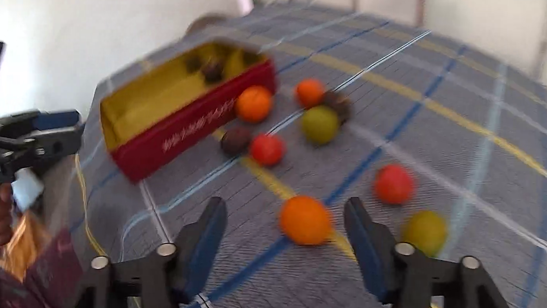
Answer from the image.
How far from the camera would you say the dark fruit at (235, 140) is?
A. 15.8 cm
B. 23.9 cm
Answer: B. 23.9 cm
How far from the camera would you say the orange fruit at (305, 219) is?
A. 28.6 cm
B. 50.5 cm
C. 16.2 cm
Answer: C. 16.2 cm
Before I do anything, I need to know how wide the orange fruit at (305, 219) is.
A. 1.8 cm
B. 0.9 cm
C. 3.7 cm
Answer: C. 3.7 cm
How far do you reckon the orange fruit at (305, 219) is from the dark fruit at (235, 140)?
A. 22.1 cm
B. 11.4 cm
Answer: B. 11.4 cm
